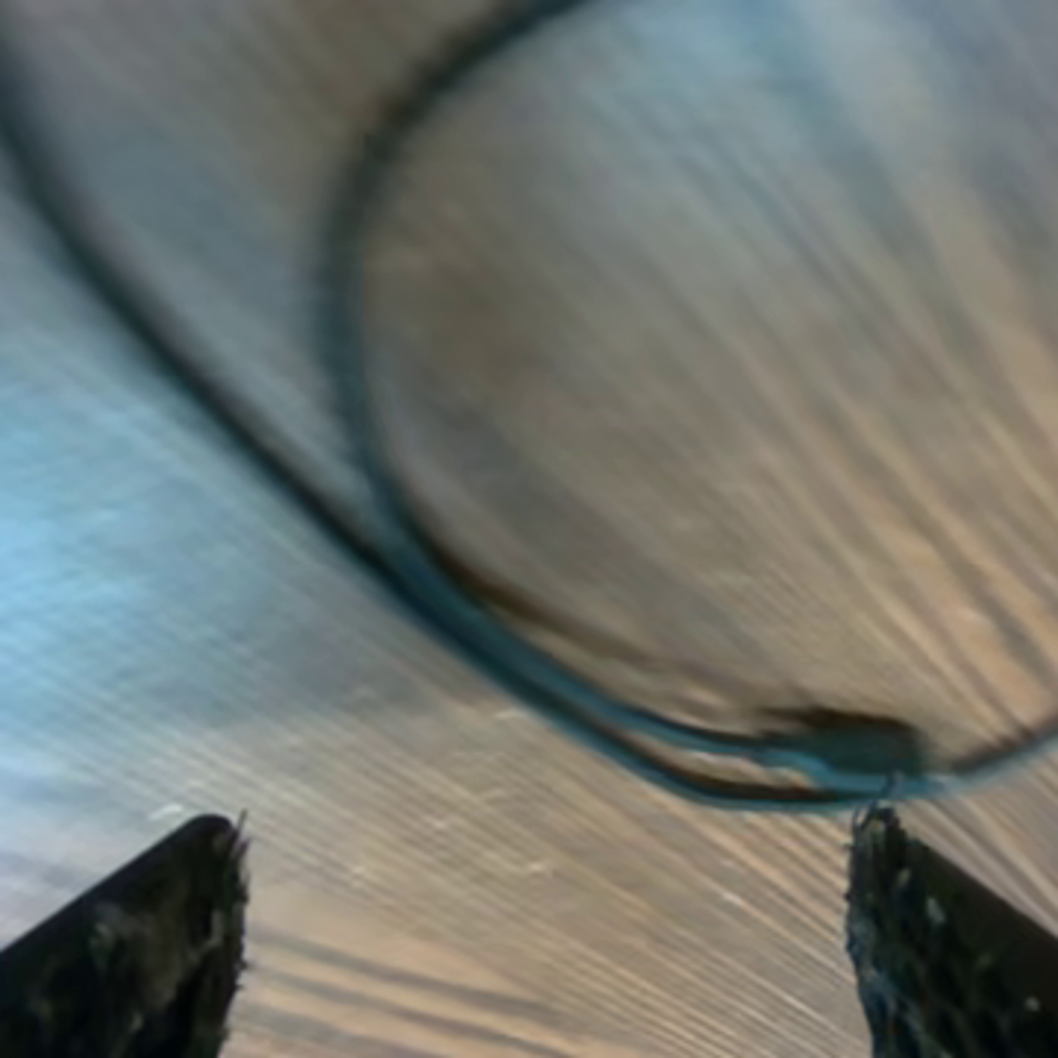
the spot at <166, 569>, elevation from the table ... 0 millimetres
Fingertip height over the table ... 62 millimetres
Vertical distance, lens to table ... 127 millimetres
